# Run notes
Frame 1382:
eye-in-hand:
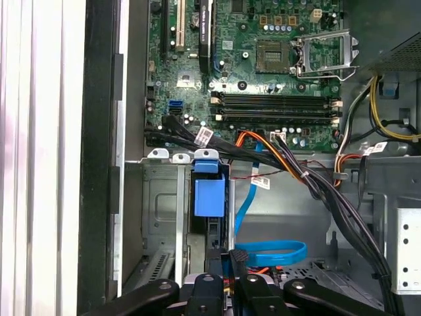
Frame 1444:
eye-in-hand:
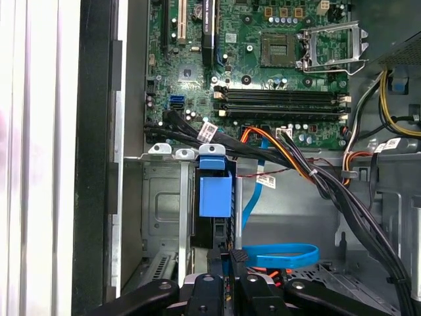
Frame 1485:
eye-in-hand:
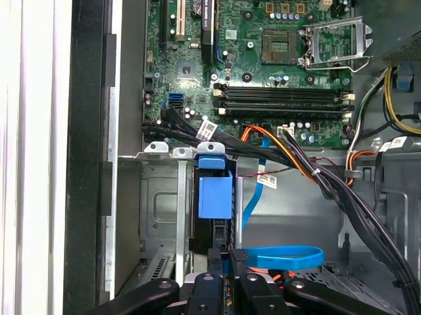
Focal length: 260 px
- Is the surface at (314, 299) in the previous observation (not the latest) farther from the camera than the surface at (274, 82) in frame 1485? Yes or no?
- No.
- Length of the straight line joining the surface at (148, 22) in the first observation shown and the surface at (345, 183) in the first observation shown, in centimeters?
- About 31.2cm.
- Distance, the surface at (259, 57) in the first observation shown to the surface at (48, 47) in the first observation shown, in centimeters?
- About 28.4cm.
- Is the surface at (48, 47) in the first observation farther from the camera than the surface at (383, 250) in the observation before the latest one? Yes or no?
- Yes.
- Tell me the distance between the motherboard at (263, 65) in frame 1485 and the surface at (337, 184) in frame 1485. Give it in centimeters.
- About 16.1cm.
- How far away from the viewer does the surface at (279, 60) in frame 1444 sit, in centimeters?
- About 31.8cm.
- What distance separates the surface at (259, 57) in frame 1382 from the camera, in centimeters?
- About 33.1cm.
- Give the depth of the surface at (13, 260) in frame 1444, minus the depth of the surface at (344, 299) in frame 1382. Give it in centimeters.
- 22.7cm.
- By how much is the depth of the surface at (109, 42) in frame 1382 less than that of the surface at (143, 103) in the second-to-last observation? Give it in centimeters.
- 13.4cm.
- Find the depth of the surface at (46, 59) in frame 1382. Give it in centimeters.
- About 34.8cm.
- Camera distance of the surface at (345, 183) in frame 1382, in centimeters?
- About 29.8cm.
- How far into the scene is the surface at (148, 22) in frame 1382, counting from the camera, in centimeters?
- About 33.2cm.
